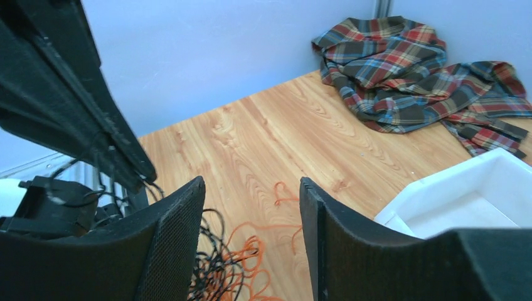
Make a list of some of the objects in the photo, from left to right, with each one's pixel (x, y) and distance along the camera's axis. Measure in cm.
1. black string: [213, 276]; 34.6 cm
2. orange string: [251, 255]; 36.2 cm
3. plaid cloth: [391, 72]; 54.0 cm
4. white plastic bin: [493, 189]; 35.8 cm

